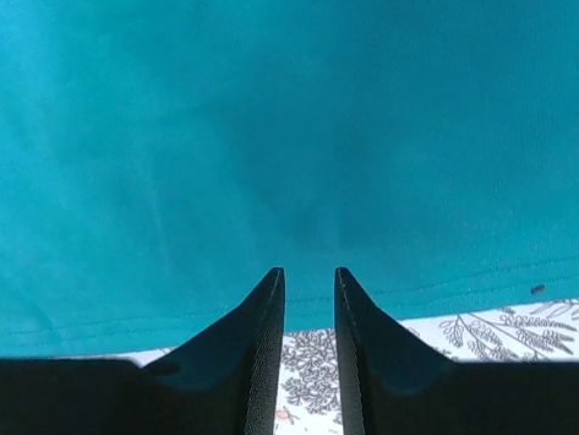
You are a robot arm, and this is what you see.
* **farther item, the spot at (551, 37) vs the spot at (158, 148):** The spot at (158, 148).
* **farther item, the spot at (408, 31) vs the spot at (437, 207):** The spot at (437, 207).
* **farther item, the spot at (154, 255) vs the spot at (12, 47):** The spot at (154, 255).
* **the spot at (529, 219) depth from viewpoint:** 5.7 inches.
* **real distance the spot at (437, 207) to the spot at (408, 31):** 2.1 inches.
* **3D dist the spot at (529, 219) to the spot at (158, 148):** 4.7 inches.
